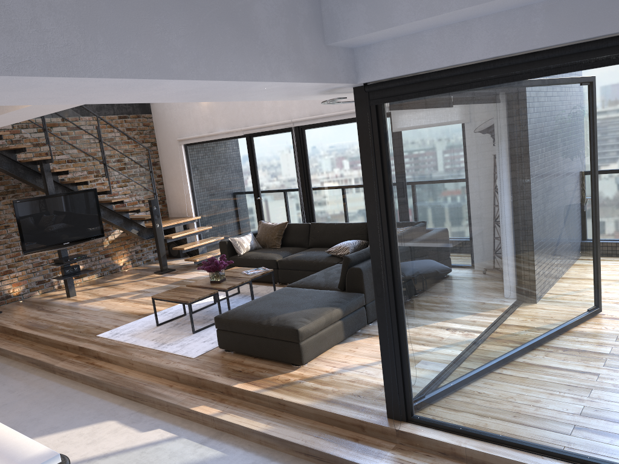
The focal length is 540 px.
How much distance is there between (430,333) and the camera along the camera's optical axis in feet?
10.3

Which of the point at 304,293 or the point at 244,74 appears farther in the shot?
the point at 304,293

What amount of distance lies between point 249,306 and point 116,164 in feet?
14.6

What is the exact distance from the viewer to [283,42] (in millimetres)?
2410

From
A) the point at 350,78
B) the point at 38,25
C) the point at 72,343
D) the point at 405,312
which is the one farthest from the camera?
the point at 72,343

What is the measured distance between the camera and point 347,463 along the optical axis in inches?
126

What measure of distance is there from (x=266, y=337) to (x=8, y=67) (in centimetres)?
331

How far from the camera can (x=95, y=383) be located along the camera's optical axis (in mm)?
4934

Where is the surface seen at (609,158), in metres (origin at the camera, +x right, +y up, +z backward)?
(1.33, 0.36, -2.38)

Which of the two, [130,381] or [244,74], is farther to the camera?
[130,381]

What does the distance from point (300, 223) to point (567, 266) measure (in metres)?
5.24

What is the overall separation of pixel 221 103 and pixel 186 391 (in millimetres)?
5529

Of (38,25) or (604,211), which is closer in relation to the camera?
(38,25)

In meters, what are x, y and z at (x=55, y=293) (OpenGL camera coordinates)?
(-3.88, -0.82, -8.19)

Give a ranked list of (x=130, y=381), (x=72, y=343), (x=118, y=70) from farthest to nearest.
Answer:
1. (x=72, y=343)
2. (x=130, y=381)
3. (x=118, y=70)

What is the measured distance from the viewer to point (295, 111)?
25.6 ft

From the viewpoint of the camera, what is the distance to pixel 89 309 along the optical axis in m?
7.01

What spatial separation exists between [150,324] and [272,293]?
1.64m

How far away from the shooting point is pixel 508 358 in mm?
2873

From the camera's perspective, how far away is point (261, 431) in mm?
3630

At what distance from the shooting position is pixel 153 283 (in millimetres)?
8071

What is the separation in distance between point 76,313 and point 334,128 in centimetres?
425

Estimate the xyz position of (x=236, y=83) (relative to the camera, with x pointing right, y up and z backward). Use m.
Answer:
(-0.31, 0.66, -2.26)
